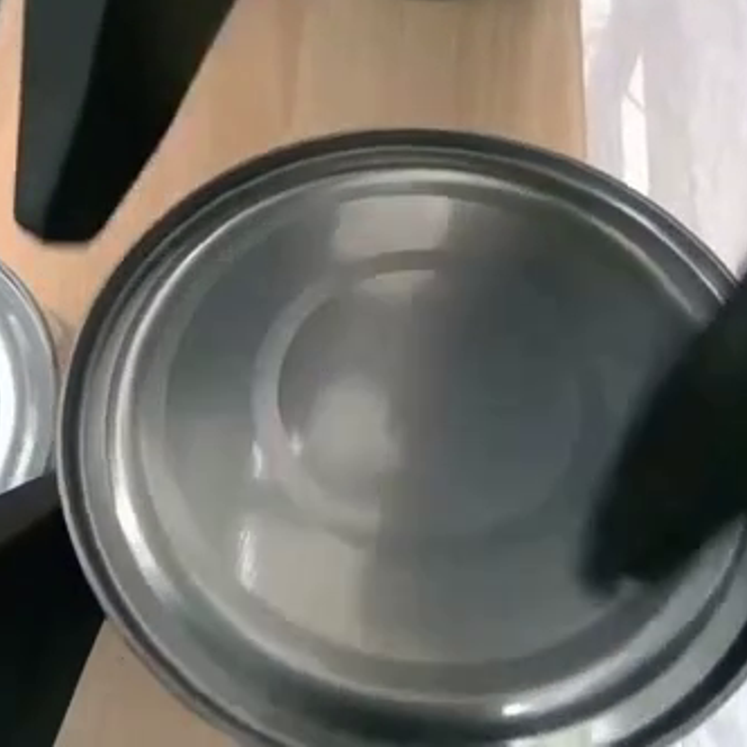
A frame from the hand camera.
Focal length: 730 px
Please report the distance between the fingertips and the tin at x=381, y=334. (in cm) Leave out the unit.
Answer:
2.7
